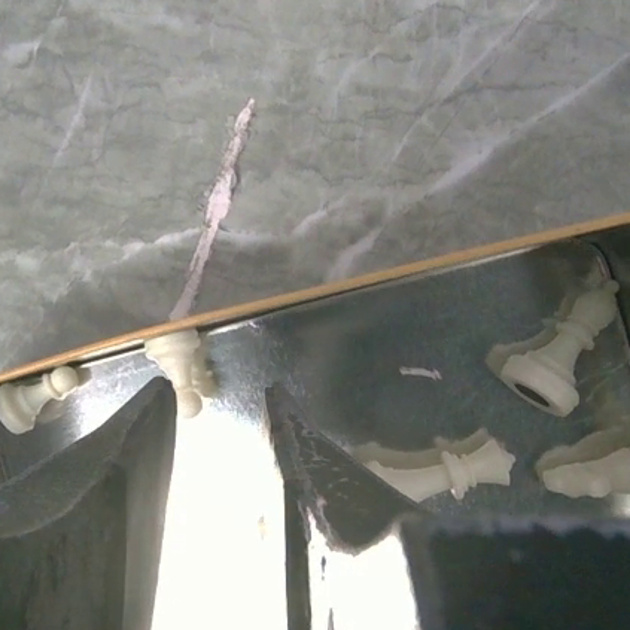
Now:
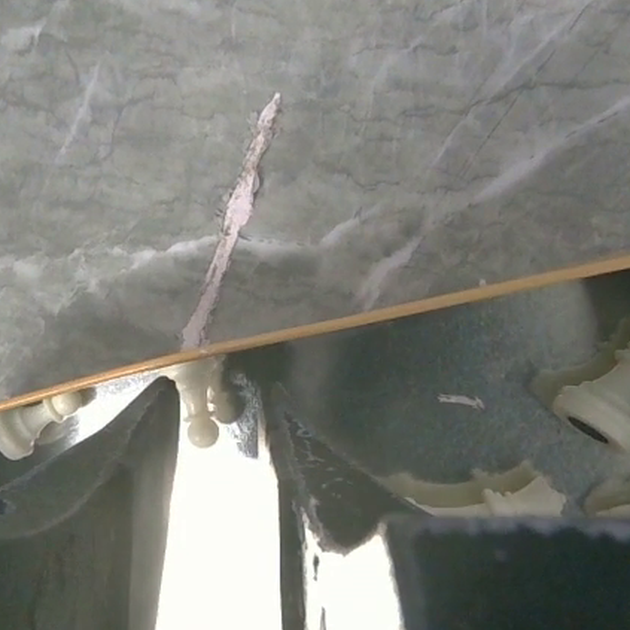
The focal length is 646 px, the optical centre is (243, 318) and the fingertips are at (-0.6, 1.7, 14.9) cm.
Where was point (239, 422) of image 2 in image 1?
[220, 396]
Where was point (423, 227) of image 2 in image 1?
[384, 216]
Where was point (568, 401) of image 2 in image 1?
[514, 369]
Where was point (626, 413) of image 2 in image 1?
[564, 378]
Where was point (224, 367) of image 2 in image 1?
[207, 347]
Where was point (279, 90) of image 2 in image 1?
[253, 96]
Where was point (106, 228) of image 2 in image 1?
[99, 223]
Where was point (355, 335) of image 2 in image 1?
[324, 308]
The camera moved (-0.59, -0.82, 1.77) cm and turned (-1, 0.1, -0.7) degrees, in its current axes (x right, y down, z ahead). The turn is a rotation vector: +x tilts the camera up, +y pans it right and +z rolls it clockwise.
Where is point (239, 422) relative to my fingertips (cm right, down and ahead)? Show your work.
In image 1: (220, 396)
Lens distortion: small
Corrected for the turn = (220, 396) rotated by (1, -0.1, 0.7) degrees = (218, 384)
Disparity in y = 384 - 422 = -38 px
Pixels from centre = 384 - 318 = 66 px
Depth = (focal length · move down - pixels from centre · move ahead) / disparity = (646 · (-0.82) - 66 · 1.77) / (-38) = (-529.72 - 116.82) / (-38) = -646.54 / (-38) = 17.0 cm
Right of the camera = (x - centre x) · depth / focal length = (239 - 243) · 17.0 / 646 = -0.1 cm
Down from the camera = (y - centre y) · depth / focal length = (422 - 318) · 17.0 / 646 = 2.7 cm
Offset = (right, down, depth) - fingertips = (-0.1, 2.7, 17.0) - (-0.6, 1.7, 14.9) = (0.5, 1.0, 2.1) cm
If I closed now, would that point be between the fingertips? no
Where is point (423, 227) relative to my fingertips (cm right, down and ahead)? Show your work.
In image 1: (384, 216)
Lens distortion: small
Corrected for the turn = (384, 216) rotated by (1, -0.1, 0.7) degrees = (385, 206)
Disparity in x = 385 - 423 = -38 px
Pixels from centre = 385 - 243 = 142 px
Depth = (focal length · move right - pixels from centre · move ahead) / disparity = (646 · (-0.59) - 142 · 1.77) / (-38) = (-381.14 - 251.34) / (-38) = -632.48 / (-38) = 16.6 cm
Right of the camera = (x - centre x) · depth / focal length = (423 - 243) · 16.6 / 646 = 4.6 cm
Down from the camera = (y - centre y) · depth / focal length = (227 - 318) · 16.6 / 646 = -2.3 cm
Offset = (right, down, depth) - fingertips = (4.6, -2.3, 16.6) - (-0.6, 1.7, 14.9) = (5.2, -4.0, 1.7) cm
If I closed now, would that point be between the fingertips? no
